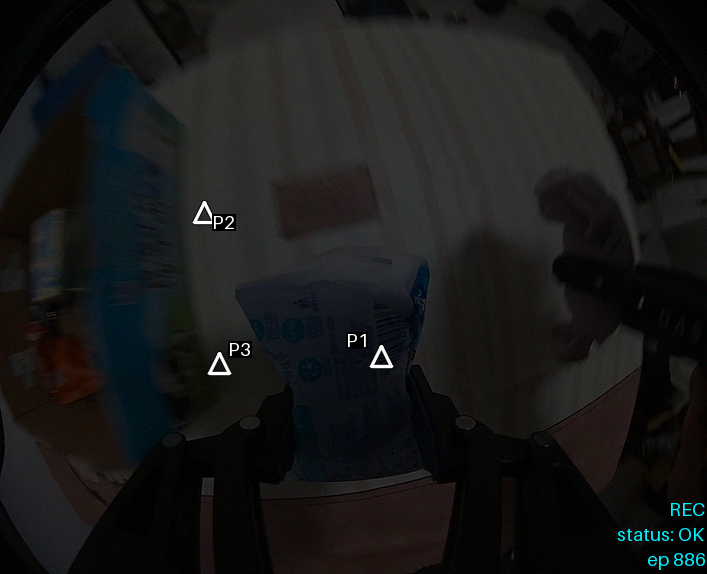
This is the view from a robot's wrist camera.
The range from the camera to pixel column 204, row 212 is 15.4 centimetres.
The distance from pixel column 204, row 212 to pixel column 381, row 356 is 14.9 centimetres.
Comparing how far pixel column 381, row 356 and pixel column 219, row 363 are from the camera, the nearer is pixel column 381, row 356.
